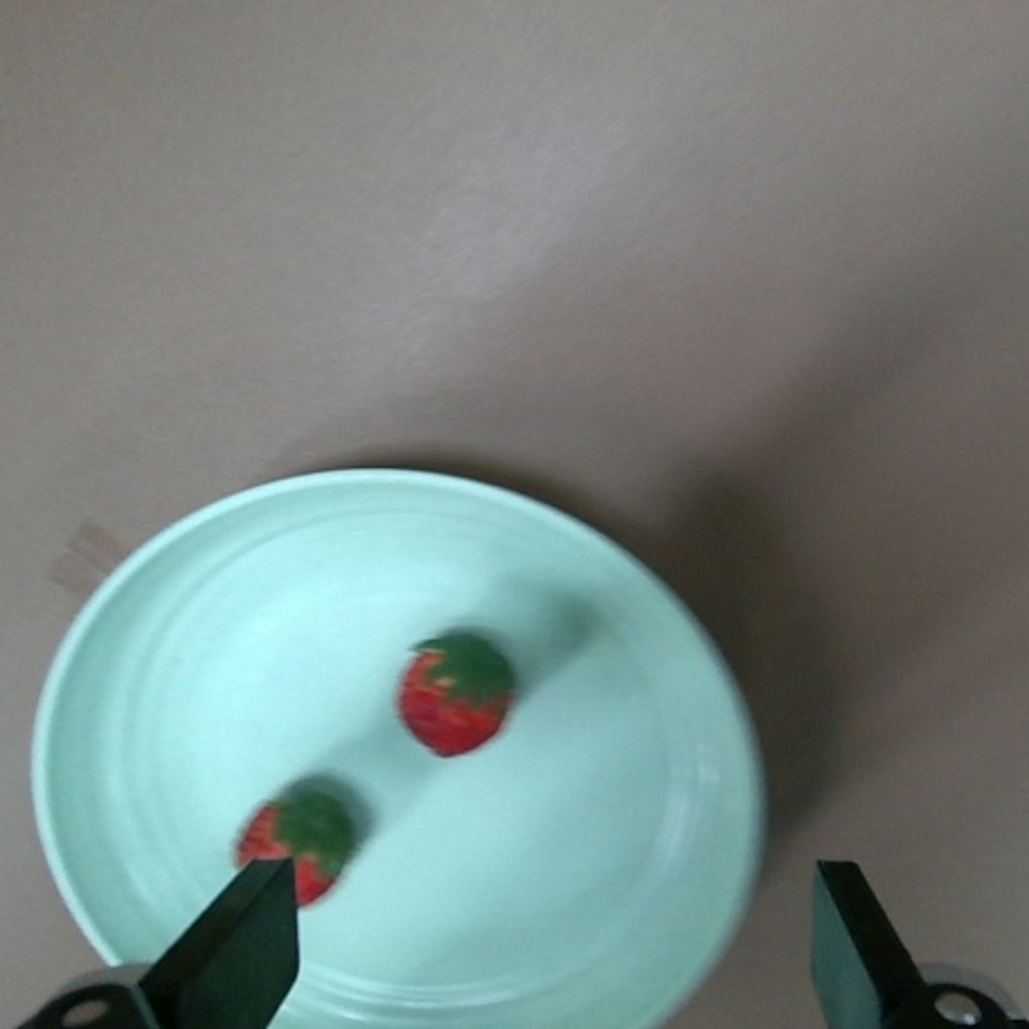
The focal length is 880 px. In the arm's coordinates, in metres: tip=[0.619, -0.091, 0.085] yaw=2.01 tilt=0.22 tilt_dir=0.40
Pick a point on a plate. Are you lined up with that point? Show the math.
Plate: at (629, 633)
Spot straight below the gripper: (578, 678)
Error right in the picture ≈ 0.014 m
Error up in the picture ≈ 0.016 m
Picture right, in the arm's axes = (cos(yaw), sin(yaw)) = (cos(2.01), sin(2.01)) = (-0.425, 0.905)
Picture up, in the arm's axes = (-sin(yaw), cos(yaw)) = (-0.905, -0.425)
Move = error right · picture right + error up · picture up = 0.014 · (-0.425, 0.905) + 0.016 · (-0.905, -0.425) = (-0.020, 0.006) m
Goal = tip + move = (0.619, -0.091) + (-0.020, 0.006) = (0.599, -0.085) m
Length of the move = √((-0.020)² + 0.006²) = 0.021 m
Lined up (within 0.02 m)? 0.021 ≥ 0.02, so no
